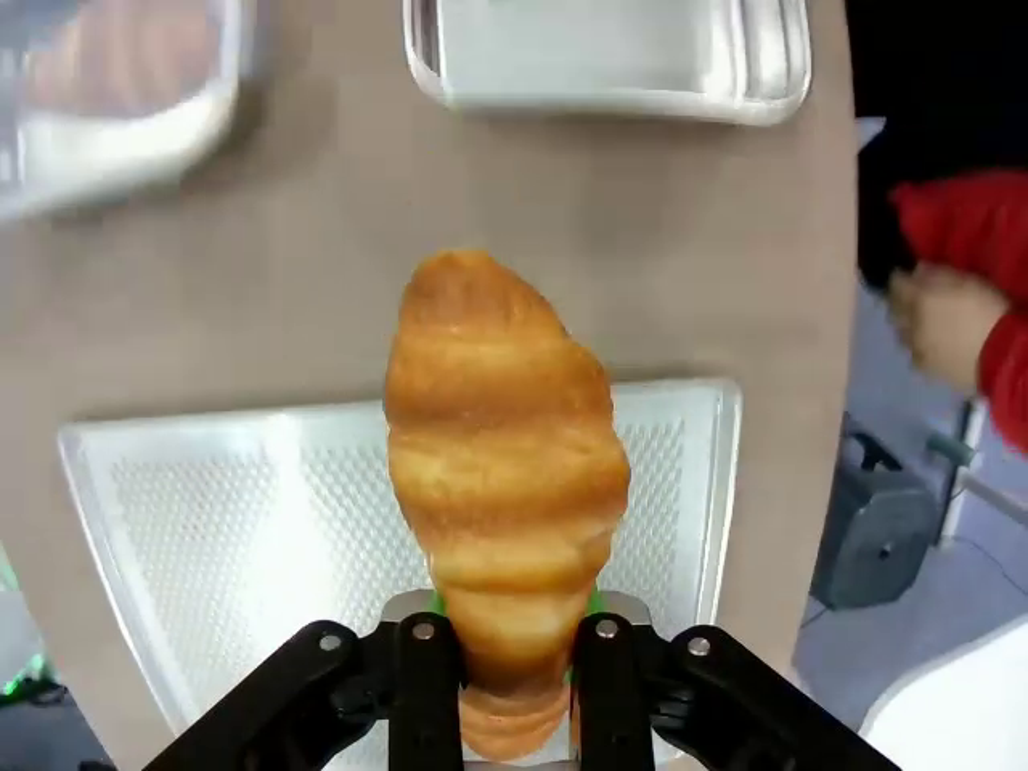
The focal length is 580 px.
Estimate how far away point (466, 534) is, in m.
0.100
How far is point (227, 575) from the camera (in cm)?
32.2
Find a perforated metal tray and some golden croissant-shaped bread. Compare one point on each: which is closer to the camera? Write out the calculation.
Perforated metal tray: at (241, 529), depth ≈ 31.4 cm
Golden croissant-shaped bread: at (508, 465), depth ≈ 10.1 cm
Depths: 10.1 < 31.4
Closer to the camera: golden croissant-shaped bread
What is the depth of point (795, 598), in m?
0.372
